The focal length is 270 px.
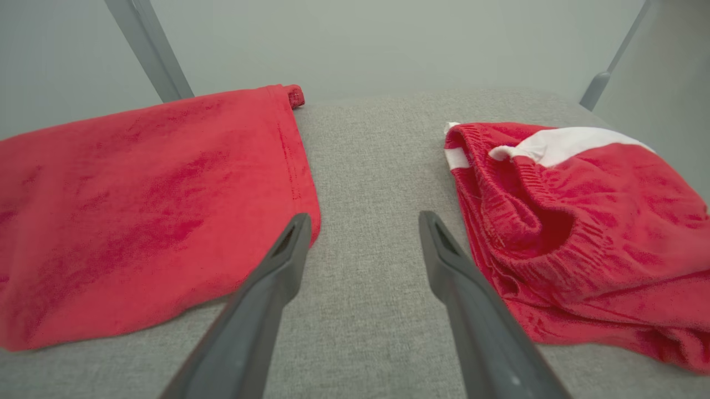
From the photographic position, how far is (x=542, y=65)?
0.61 m

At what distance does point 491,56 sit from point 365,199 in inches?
22.41

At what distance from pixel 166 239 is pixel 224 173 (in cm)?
5.8

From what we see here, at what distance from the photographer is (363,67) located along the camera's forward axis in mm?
571

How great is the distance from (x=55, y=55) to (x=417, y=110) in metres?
0.69

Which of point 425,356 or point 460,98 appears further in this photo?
point 460,98

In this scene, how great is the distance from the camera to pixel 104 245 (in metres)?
0.16

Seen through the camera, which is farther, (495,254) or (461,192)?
(461,192)

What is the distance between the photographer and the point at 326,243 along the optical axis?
17.4 cm

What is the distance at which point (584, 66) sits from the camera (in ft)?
2.02

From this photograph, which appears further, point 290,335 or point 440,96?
point 440,96

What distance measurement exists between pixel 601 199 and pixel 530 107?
0.19 m

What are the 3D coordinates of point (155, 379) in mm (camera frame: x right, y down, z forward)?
(-95, 87, 126)

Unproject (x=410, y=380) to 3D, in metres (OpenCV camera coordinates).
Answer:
(0.026, 0.085, 0.125)

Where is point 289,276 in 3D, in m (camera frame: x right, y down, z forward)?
(-0.019, 0.023, 0.080)

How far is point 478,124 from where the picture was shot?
19.0 centimetres

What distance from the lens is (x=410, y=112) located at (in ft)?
0.95

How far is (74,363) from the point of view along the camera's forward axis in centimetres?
13.1

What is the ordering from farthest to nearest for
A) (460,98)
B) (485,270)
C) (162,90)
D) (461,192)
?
(162,90) > (460,98) > (461,192) > (485,270)

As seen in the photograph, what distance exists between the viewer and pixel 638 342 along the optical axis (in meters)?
0.13

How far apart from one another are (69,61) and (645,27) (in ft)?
3.96

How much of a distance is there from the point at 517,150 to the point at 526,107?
0.16 meters

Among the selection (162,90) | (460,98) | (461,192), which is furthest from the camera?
(162,90)
